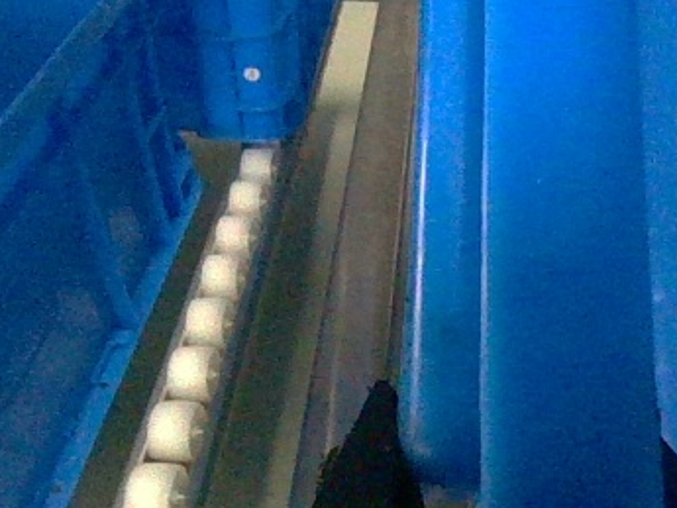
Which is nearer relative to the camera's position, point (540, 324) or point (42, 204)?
point (540, 324)

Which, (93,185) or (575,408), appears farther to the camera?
(93,185)

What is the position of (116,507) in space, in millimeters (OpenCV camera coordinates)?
(-102, 119, 388)

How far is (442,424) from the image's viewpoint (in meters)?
0.079

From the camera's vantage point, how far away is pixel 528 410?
64mm

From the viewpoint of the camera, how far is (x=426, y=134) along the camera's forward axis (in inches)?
3.26

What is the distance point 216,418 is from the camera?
17.10 inches

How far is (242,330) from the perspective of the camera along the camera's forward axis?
1.589 ft

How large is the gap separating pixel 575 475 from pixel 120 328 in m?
0.396

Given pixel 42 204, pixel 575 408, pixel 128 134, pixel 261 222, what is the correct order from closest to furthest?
pixel 575 408
pixel 42 204
pixel 128 134
pixel 261 222

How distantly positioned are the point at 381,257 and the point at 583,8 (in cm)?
34.6

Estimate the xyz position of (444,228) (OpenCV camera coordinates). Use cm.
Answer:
(1.1, -0.3, 7.8)

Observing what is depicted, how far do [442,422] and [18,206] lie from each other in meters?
0.282

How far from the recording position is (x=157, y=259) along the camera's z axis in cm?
47.4

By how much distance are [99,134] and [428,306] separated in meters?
0.338

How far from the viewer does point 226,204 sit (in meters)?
0.553

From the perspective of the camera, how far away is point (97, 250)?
0.404 m

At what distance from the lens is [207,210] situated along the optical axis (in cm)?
56.2

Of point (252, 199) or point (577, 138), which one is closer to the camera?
point (577, 138)

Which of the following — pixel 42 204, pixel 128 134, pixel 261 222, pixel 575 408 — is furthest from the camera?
pixel 261 222

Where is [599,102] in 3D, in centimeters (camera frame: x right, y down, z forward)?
(2.4, -1.4, 7.0)

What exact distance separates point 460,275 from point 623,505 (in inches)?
0.99
